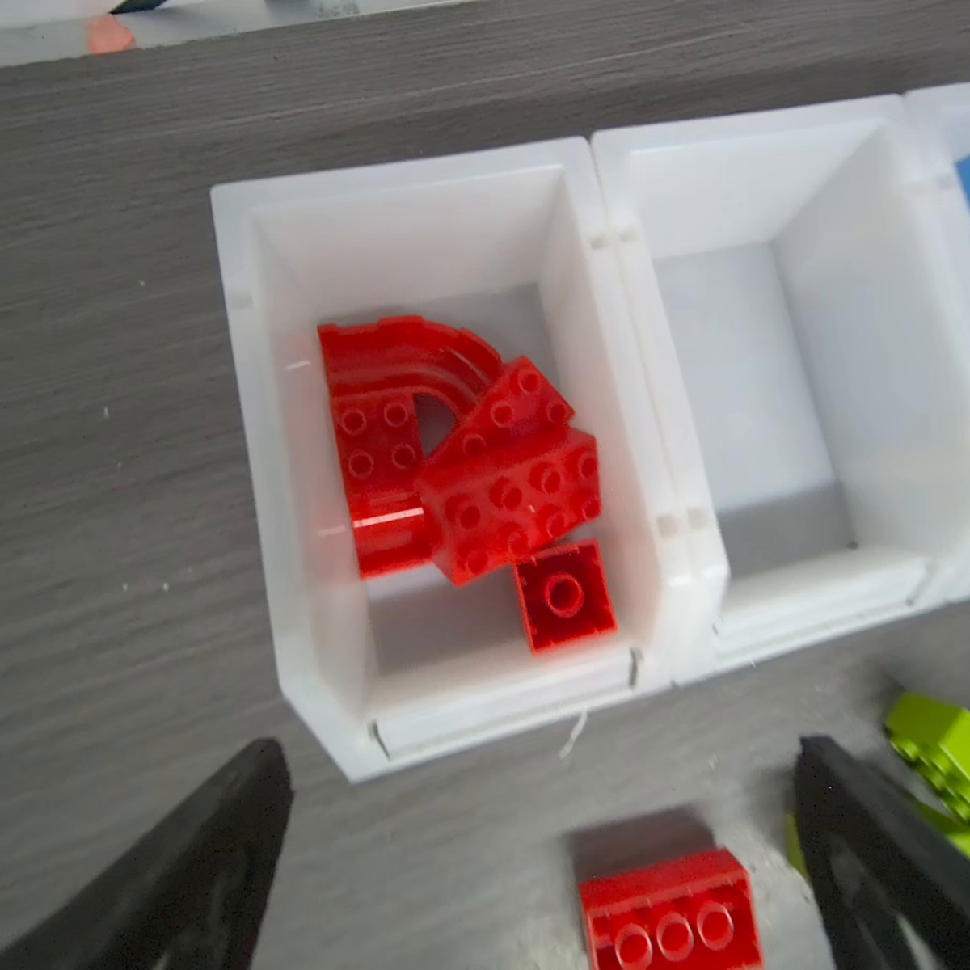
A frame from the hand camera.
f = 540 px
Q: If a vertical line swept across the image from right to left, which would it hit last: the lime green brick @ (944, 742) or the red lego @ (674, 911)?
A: The red lego
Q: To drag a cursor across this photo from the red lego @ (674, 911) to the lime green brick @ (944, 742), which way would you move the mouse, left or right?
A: Right
